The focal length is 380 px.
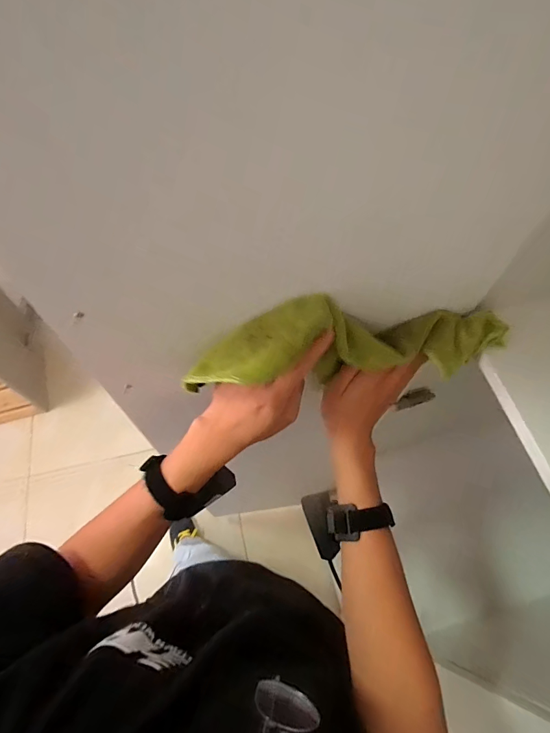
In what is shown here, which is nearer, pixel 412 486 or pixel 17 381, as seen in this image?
pixel 412 486

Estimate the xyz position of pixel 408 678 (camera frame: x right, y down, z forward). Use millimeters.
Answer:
(113, 264, 319)

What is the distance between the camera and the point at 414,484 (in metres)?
0.951

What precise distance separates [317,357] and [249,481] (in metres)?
1.193

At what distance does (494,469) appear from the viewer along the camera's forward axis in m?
0.837

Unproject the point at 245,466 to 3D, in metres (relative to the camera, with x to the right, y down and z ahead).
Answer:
(-0.112, 0.378, 1.429)

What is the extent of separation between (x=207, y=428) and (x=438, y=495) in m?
0.753

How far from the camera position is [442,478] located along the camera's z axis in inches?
35.99

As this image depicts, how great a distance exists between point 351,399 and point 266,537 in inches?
46.29

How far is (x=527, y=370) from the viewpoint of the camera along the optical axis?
66.9 cm

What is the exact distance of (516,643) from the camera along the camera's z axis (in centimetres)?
73.3

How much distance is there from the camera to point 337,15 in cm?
38.9

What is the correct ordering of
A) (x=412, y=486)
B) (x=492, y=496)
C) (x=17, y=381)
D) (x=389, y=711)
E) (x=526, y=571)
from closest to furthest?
(x=389, y=711), (x=526, y=571), (x=492, y=496), (x=412, y=486), (x=17, y=381)

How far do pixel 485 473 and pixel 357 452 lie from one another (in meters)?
0.612

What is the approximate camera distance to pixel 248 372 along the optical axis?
0.319 metres

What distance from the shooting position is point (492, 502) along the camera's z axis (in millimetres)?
829

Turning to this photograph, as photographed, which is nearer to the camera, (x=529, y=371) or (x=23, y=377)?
(x=529, y=371)

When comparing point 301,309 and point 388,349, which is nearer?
point 301,309

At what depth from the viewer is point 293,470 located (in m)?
1.443

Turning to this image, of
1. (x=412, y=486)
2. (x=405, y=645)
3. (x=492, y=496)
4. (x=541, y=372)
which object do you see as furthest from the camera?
(x=412, y=486)

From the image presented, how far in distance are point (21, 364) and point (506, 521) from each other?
1.853 metres

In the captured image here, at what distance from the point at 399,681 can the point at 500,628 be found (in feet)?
2.053

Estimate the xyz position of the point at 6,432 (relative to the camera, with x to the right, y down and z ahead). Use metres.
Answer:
(-1.138, 0.279, 1.597)
